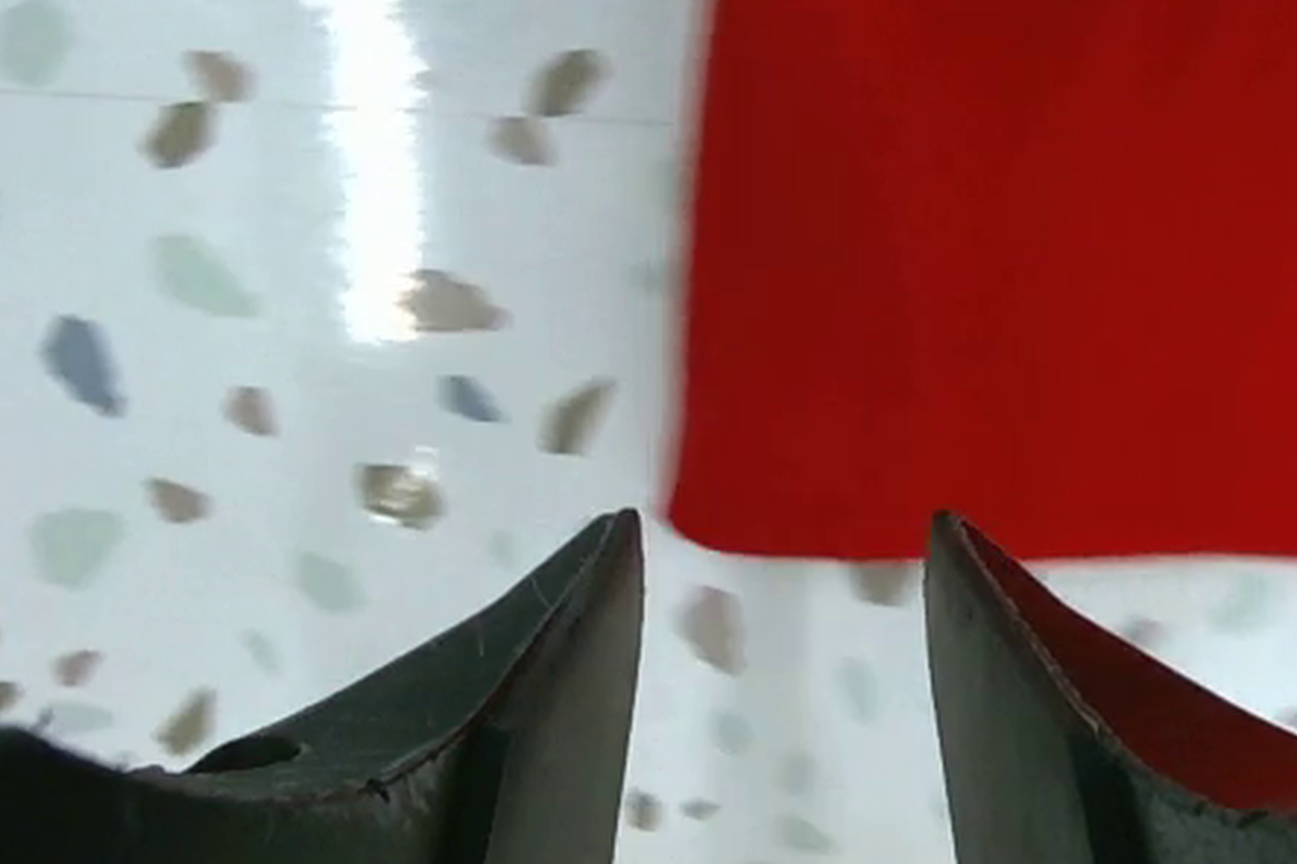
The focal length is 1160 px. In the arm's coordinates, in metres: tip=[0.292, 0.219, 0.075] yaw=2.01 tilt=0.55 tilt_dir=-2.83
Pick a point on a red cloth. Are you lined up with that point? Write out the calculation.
Red cloth: at (1198, 174)
Spot straight below the gripper: (753, 377)
Offset right in the image ≈ 0.081 m
Offset up in the image ≈ 0.037 m
Image right, in the arm's axes = (cos(yaw), sin(yaw)) = (cos(2.01), sin(2.01)) = (-0.425, 0.905)
Image up, in the arm's axes = (-sin(yaw), cos(yaw)) = (-0.905, -0.425)
Move = offset right * image right + offset up * image up = 0.081 * (-0.425, 0.905) + 0.037 * (-0.905, -0.425) = (-0.068, 0.058) m
New position = tip + move = (0.292, 0.219) + (-0.068, 0.058) = (0.224, 0.277) m
Length of the move = sqrt((-0.068)^2 + 0.058^2) = 0.089 m
Lined up (within 0.02 m)? 0.089 >= 0.02, so no
